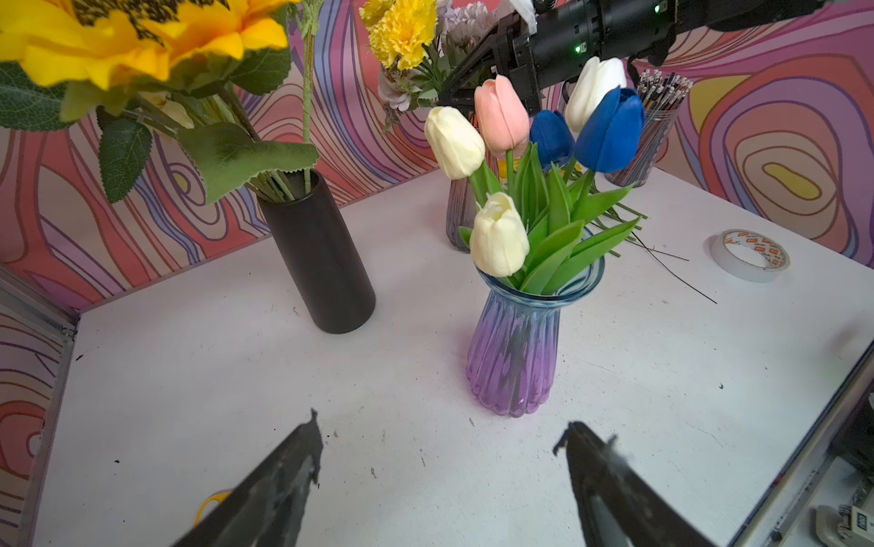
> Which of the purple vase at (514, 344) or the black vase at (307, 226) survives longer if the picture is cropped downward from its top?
The purple vase.
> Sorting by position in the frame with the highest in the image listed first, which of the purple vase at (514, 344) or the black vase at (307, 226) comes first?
The black vase.
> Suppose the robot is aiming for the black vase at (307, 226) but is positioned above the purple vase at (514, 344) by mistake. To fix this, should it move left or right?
Left.
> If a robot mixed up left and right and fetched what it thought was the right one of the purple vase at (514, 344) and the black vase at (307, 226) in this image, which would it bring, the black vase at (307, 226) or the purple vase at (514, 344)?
The black vase.
